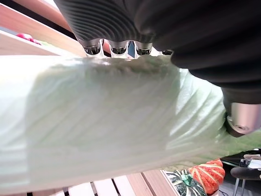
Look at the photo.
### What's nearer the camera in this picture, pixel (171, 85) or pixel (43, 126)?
That's pixel (43, 126).

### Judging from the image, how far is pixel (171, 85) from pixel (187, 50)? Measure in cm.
Roughly 4.1 centimeters.

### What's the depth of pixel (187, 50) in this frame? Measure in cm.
6.2 centimeters.

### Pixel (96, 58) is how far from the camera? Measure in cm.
The camera is 10.0 centimeters from pixel (96, 58).

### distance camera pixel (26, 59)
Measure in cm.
About 8.9 centimeters.

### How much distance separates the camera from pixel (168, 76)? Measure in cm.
Depth: 10.3 centimeters.

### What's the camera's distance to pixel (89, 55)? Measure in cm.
11.7 centimeters, roughly.

